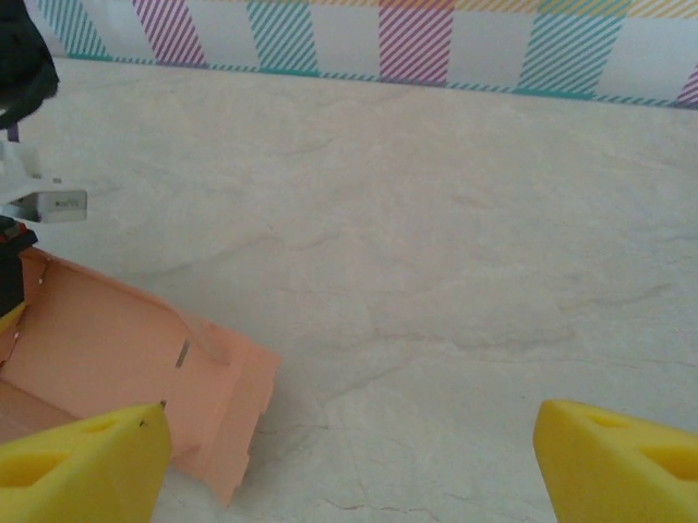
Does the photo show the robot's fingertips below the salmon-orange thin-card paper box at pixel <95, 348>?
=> yes
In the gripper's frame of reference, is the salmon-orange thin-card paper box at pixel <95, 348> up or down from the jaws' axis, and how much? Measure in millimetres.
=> 122 down
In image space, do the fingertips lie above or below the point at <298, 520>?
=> above
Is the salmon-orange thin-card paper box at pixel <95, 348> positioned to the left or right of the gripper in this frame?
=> left
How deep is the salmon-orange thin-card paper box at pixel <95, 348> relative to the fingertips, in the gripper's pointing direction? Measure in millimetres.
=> 184
